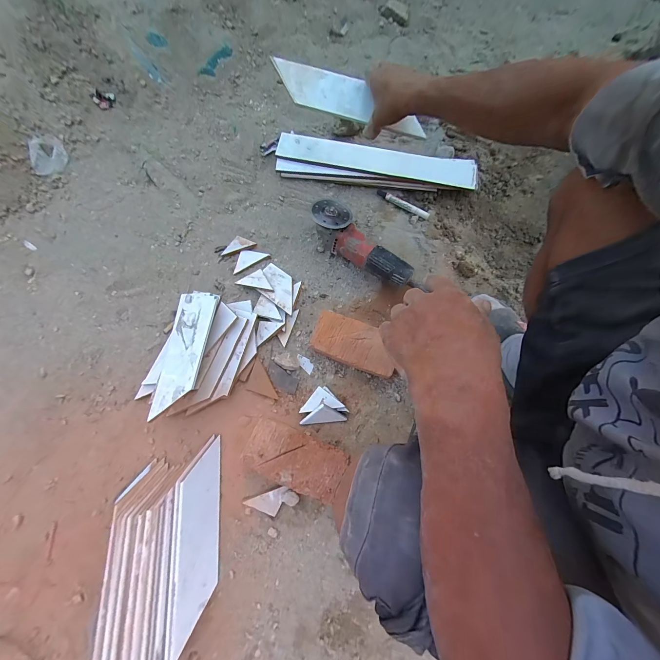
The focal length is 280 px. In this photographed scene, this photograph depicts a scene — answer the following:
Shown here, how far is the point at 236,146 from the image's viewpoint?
74.5 centimetres

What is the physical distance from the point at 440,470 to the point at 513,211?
80.3 centimetres

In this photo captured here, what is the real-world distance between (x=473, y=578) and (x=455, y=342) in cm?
13.4

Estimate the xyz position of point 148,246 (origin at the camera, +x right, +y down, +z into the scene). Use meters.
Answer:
(-0.443, -0.203, 0.687)

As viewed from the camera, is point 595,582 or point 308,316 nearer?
point 595,582

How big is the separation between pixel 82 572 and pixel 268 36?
143.2cm

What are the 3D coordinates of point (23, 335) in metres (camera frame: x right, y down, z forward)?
(-0.670, 0.012, 0.614)

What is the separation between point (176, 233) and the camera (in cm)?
69.6

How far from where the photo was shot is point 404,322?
0.741 feet

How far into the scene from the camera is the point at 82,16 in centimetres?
76.0

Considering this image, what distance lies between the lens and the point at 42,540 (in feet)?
1.71

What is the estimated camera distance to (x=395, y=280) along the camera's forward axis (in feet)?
2.01

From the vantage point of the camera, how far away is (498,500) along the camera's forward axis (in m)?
0.16

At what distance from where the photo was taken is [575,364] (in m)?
0.34

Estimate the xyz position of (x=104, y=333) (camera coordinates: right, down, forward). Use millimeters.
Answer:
(-510, 8, 634)

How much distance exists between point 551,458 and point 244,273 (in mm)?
643

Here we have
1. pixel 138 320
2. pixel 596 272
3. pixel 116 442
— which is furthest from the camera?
pixel 138 320

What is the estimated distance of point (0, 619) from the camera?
1.562 ft

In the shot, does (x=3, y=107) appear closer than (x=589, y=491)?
No

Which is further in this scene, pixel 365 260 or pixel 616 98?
pixel 365 260

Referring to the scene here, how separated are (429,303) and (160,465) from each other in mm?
600

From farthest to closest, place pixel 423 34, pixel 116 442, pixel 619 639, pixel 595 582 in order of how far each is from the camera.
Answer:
pixel 423 34, pixel 116 442, pixel 595 582, pixel 619 639

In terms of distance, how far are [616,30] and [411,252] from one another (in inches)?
42.71
